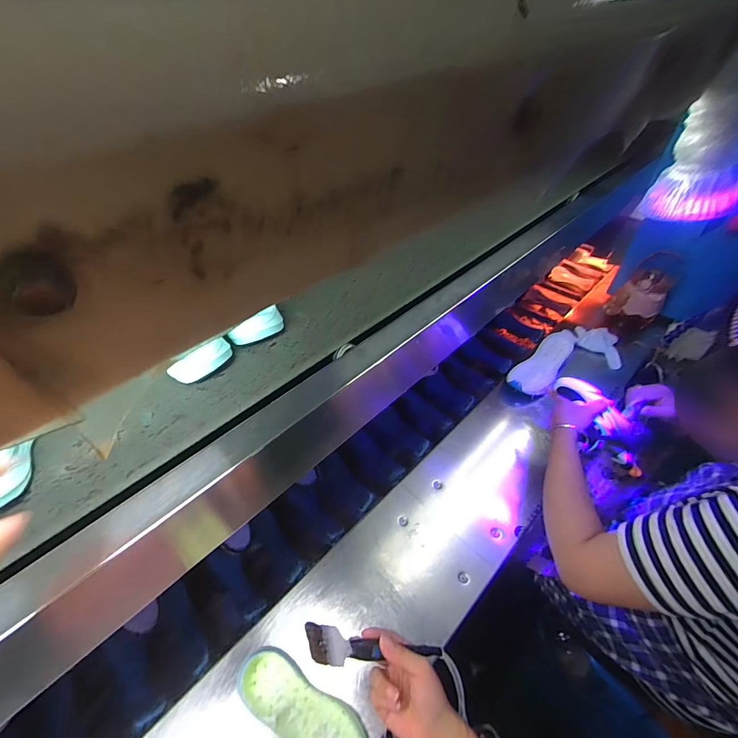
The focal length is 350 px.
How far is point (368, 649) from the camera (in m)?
0.384
